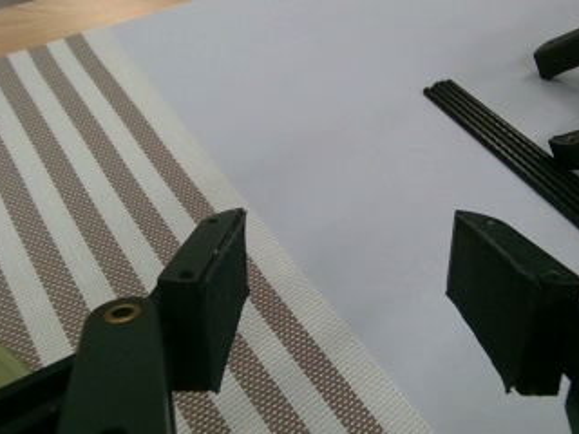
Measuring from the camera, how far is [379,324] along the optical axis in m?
0.169

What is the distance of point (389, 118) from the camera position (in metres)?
0.236

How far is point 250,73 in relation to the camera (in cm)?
25.3

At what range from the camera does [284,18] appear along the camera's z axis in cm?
28.7

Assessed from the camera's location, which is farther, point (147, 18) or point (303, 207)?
point (147, 18)

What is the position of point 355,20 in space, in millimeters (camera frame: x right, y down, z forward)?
(50, -147, 290)

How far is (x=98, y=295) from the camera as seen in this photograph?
173mm

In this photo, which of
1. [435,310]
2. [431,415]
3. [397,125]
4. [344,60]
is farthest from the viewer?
[344,60]

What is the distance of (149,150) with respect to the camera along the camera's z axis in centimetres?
21.7

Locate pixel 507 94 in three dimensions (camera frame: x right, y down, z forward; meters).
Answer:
(0.146, -0.082, 0.253)

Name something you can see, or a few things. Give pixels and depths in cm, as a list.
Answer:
- mat (40, 181): 20.5 cm

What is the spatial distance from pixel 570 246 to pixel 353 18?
8.44 inches

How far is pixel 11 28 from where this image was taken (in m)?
0.306

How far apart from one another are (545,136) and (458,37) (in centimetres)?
10.4

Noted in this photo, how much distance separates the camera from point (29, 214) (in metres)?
0.194

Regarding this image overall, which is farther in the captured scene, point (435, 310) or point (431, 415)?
point (435, 310)

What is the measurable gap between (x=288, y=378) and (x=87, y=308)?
0.089 m

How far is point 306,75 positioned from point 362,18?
0.081 metres
